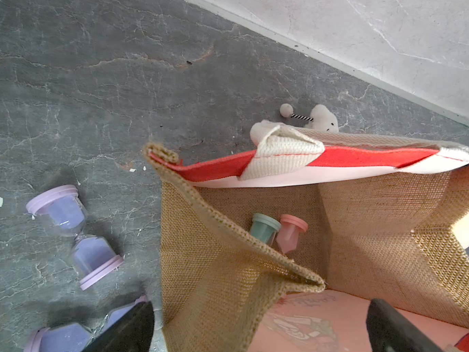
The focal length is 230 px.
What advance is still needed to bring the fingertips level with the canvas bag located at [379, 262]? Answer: 11 cm.
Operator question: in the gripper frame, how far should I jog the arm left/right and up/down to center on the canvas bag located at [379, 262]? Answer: Right 12 cm, down 8 cm.
